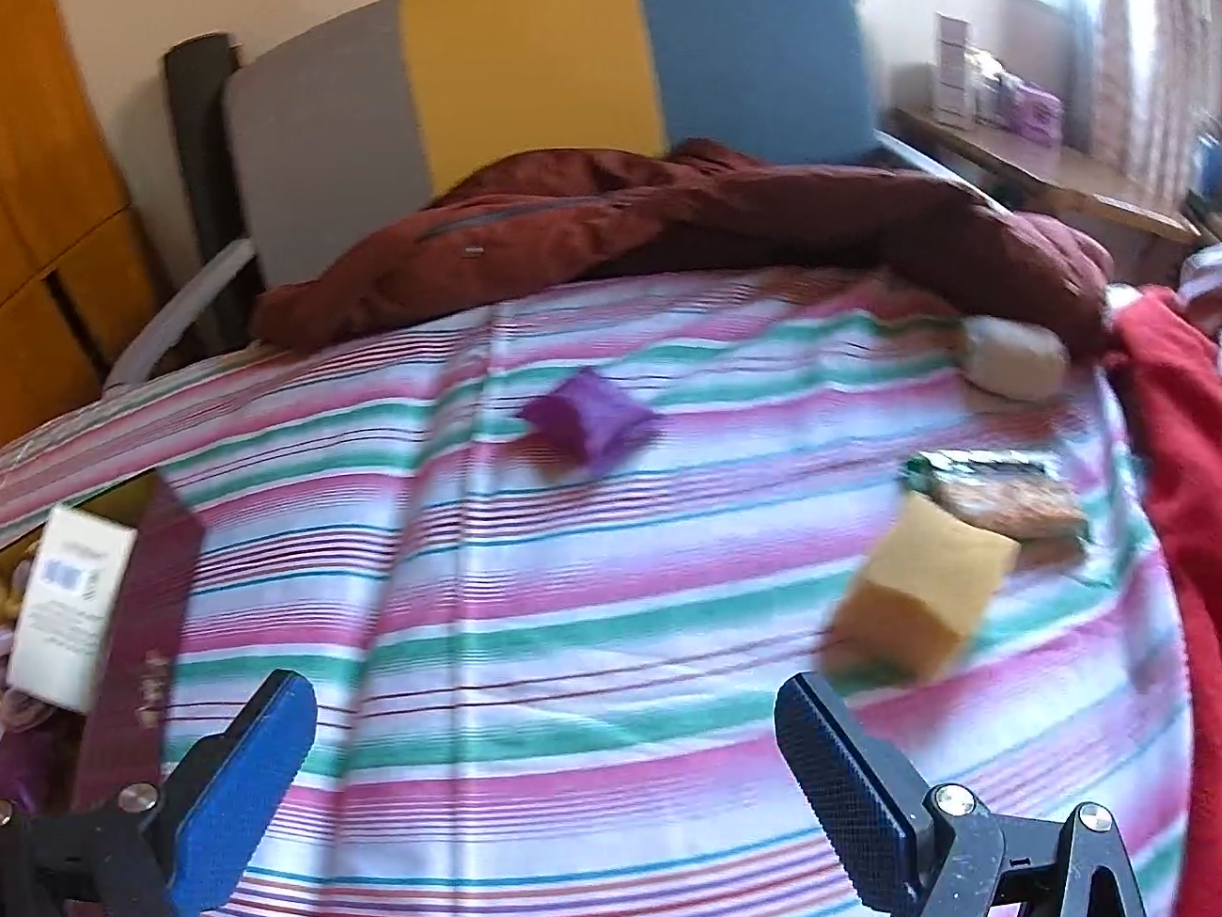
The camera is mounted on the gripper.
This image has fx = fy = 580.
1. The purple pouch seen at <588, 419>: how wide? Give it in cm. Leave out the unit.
5.2
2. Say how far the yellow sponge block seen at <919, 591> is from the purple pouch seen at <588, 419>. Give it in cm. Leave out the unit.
16.9
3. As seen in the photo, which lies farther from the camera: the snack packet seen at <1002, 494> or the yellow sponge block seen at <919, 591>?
snack packet
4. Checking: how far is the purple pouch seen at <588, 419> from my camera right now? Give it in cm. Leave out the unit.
27.7
